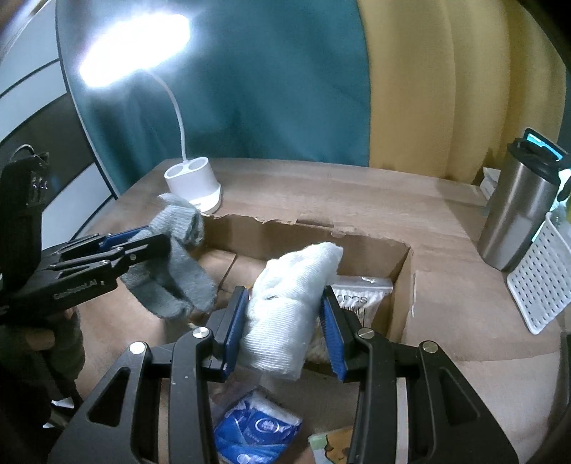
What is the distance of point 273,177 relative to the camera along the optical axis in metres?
0.425

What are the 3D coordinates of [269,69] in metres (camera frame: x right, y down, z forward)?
(-0.025, -0.295, 0.314)

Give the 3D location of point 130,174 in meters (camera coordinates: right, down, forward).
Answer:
(-0.473, -0.184, 0.543)

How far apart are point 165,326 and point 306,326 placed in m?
0.211

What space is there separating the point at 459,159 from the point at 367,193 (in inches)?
8.46

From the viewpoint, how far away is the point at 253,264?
0.877ft

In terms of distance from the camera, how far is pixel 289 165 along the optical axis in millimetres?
453

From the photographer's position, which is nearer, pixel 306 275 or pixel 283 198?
pixel 306 275

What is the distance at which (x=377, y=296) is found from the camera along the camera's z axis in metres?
0.177

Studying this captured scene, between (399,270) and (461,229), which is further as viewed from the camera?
(461,229)

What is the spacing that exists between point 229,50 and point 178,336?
1.548 feet

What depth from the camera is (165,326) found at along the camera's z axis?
22.2 cm

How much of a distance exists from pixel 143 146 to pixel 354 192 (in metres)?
0.628

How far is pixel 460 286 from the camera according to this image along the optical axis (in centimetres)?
19.5

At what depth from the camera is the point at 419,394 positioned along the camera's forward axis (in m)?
0.048

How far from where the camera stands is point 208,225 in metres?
0.264
